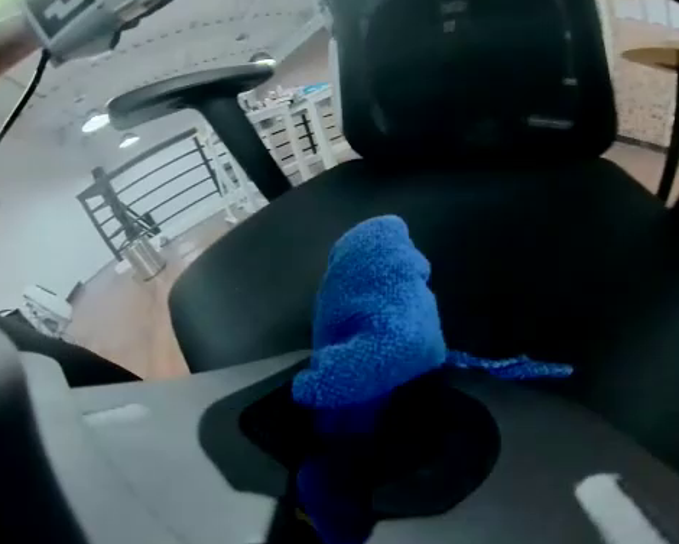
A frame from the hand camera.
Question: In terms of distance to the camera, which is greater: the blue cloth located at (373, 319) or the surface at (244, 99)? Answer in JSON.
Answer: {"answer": "surface at (244, 99)"}

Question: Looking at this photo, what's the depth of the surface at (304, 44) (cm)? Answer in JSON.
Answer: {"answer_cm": 298.0}

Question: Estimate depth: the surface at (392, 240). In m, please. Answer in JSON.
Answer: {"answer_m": 0.094}

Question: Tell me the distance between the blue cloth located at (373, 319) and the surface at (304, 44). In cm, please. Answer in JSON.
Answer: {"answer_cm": 540.0}

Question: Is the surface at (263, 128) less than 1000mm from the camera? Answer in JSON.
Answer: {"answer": false}

